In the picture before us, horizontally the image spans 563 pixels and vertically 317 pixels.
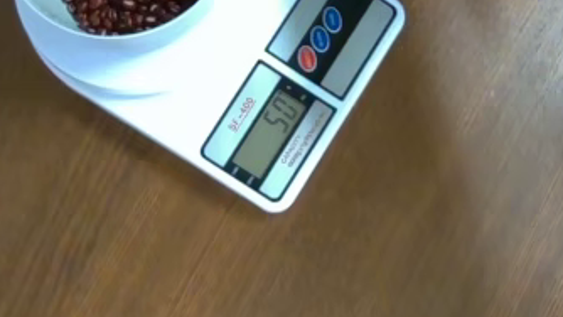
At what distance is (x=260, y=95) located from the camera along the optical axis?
1.082 ft

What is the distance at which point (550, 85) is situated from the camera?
35.2 centimetres

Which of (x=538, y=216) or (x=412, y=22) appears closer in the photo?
(x=538, y=216)

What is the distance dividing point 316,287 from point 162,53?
16.4cm

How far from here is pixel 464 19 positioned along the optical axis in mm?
361

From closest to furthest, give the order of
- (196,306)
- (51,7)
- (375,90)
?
(51,7) < (196,306) < (375,90)

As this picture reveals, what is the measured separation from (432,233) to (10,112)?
0.277 m

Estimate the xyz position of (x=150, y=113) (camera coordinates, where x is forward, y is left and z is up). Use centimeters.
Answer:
(32.3, 7.7, 2.6)

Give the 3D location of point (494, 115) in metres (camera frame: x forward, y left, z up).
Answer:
(0.349, -0.134, 0.026)

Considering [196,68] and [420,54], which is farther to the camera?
[420,54]

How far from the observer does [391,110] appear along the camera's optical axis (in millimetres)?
349

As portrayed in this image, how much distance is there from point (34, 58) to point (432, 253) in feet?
0.926

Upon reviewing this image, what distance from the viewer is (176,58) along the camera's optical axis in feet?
1.033

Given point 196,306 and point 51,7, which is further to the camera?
point 196,306

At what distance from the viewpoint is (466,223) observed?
1.103 feet

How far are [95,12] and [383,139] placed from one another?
0.186 meters

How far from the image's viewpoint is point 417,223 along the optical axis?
13.23 inches

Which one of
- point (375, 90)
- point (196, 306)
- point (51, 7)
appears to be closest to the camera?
point (51, 7)

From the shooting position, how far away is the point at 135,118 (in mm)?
323

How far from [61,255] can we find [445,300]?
23.7 centimetres

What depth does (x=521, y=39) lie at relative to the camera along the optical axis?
0.358 meters

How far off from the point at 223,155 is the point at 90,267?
0.356 feet

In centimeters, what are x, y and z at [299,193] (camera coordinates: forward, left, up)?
(33.9, -1.1, -2.2)
